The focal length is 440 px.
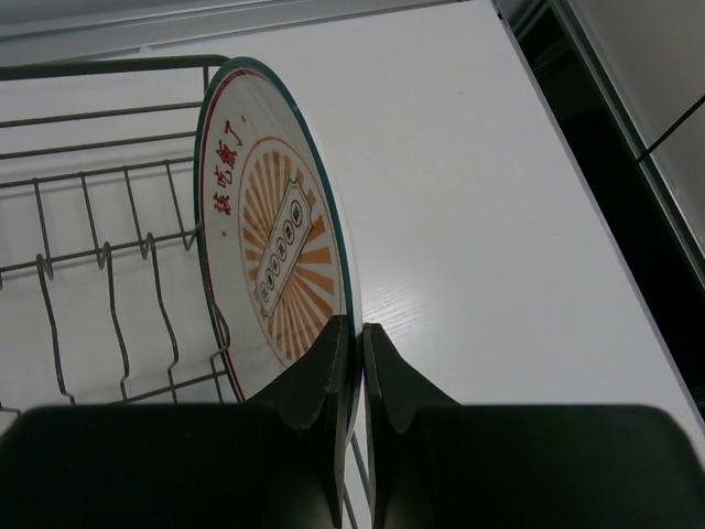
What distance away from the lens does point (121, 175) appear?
34.8 cm

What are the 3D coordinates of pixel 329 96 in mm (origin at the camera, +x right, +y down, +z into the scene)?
(-30, -169, 421)

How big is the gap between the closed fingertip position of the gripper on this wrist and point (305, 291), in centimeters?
4.2

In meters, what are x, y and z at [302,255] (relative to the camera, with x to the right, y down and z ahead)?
(-0.024, -0.006, 0.179)

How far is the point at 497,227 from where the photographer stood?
17.12 inches

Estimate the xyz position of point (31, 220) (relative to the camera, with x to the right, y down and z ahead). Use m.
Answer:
(-0.248, -0.037, 0.323)

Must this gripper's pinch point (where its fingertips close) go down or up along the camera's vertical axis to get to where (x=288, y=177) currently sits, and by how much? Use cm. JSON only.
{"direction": "up", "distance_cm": 5.9}

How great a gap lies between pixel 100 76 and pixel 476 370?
41.4 centimetres

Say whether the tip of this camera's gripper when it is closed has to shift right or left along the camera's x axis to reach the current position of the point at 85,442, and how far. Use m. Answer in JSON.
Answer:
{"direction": "left", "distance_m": 0.018}

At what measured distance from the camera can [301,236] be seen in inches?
6.97

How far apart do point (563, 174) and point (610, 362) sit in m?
0.20

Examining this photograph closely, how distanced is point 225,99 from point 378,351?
14.7cm

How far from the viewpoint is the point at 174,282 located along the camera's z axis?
0.34 metres

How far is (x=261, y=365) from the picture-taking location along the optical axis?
0.783ft

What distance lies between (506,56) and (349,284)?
0.47 m

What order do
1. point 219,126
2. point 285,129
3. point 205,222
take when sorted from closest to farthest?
point 285,129, point 219,126, point 205,222

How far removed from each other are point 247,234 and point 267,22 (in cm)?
31.0

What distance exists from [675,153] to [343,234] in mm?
648

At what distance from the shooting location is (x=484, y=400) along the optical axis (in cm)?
38.4

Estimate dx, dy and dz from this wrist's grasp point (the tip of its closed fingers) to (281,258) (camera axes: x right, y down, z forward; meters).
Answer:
(-0.033, -0.027, 0.046)

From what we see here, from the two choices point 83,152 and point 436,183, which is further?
point 436,183

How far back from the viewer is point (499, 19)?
1.681 ft

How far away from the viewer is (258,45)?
16.34 inches

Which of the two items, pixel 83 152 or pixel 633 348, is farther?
pixel 633 348

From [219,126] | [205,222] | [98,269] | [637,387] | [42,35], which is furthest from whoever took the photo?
[637,387]

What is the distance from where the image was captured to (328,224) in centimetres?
15.6

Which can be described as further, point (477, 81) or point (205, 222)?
point (477, 81)
